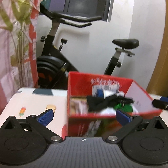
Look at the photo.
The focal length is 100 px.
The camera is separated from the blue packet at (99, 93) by 37.6 centimeters.
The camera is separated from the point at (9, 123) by 6.6 centimeters.
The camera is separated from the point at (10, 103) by 31.8 centimeters.
